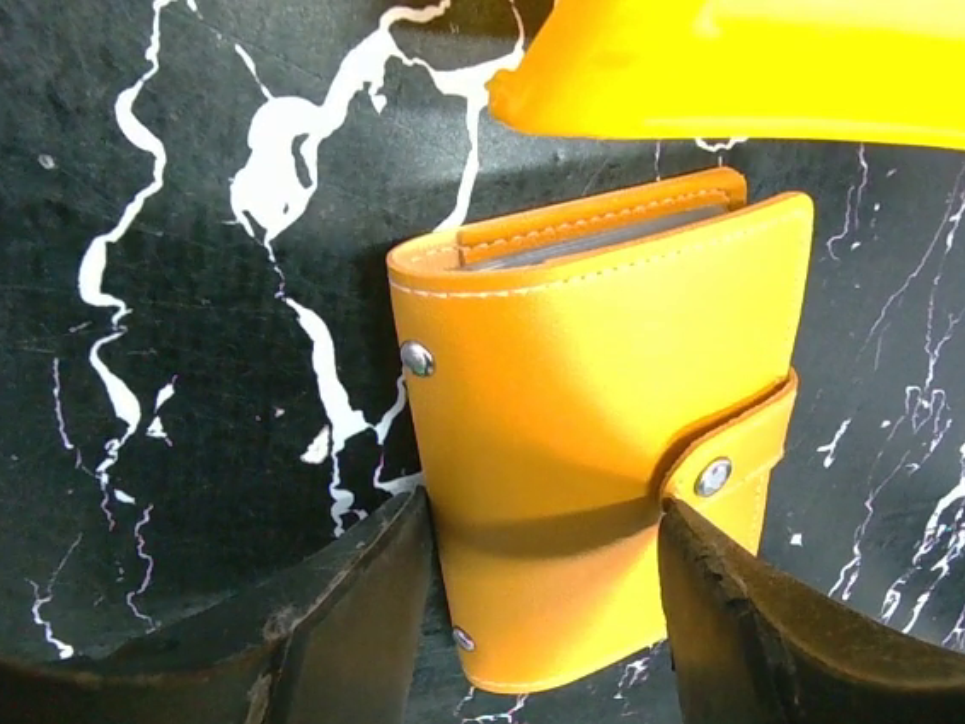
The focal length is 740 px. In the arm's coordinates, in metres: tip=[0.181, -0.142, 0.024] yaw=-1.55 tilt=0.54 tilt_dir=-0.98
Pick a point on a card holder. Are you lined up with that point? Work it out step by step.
Card holder: at (595, 310)
Going straight down, the gripper lands at: (537, 503)
Offset right in the image ≈ 0.004 m
Offset up in the image ≈ 0.047 m
Image right, in the arm's axes = (cos(yaw), sin(yaw)) = (cos(-1.55), sin(-1.55)) = (0.021, -1.000)
Image up, in the arm's axes = (-sin(yaw), cos(yaw)) = (1.000, 0.021)
Move = offset right × image right + offset up × image up = 0.004 × (0.021, -1.000) + 0.047 × (1.000, 0.021) = (0.047, -0.003) m
New position = tip + move = (0.181, -0.142) + (0.047, -0.003) = (0.228, -0.145) m
Length of the move = √(0.047² + (-0.003)²) = 0.047 m
Lined up (within 0.02 m)? 0.047 ≥ 0.02, so no
